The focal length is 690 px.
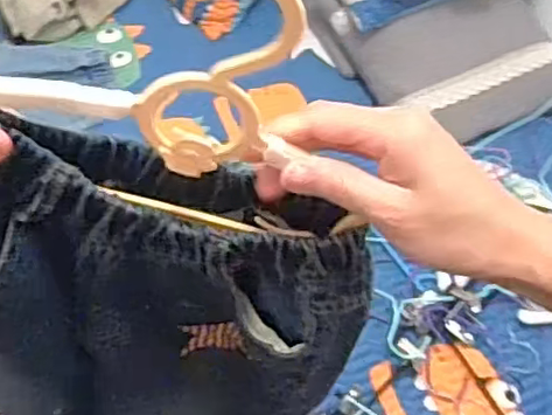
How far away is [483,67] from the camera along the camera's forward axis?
130.3 cm

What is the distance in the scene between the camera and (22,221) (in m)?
0.345

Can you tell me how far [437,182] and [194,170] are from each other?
10.7cm

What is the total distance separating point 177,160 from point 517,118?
3.524ft

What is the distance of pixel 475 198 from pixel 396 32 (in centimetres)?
102.0

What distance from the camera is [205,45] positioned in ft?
4.732

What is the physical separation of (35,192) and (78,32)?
3.635 feet

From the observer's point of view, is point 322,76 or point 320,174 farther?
point 322,76

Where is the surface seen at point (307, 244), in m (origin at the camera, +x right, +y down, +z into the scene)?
(0.015, 0.017, 0.361)

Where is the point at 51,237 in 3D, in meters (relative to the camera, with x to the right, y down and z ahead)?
(-0.117, 0.015, 0.356)

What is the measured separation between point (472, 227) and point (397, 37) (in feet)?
3.366

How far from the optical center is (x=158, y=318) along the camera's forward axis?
45.9 centimetres

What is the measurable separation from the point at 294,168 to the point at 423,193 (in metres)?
0.057

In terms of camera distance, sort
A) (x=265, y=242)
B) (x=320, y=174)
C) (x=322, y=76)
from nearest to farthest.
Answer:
(x=320, y=174)
(x=265, y=242)
(x=322, y=76)

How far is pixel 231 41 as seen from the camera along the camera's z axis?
1434 millimetres

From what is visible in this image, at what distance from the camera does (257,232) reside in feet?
1.179

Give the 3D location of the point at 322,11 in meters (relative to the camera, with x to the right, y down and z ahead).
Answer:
(0.092, -0.389, 1.343)

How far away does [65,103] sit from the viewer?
0.305m

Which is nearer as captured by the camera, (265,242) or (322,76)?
(265,242)

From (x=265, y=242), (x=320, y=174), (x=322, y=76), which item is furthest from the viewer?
(x=322, y=76)

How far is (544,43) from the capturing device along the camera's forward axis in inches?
52.22

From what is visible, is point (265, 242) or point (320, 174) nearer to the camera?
point (320, 174)

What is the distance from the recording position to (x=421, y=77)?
129.5 centimetres
